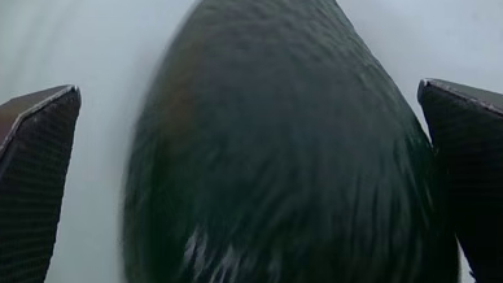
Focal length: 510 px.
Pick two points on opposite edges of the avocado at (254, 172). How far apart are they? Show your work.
Real span ≈ 5.5 cm
Endpoints: (126, 172), (437, 172)
Apparent span = 437 - 126 = 311 px
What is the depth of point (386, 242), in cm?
7.3
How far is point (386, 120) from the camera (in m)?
0.086
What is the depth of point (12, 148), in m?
0.070
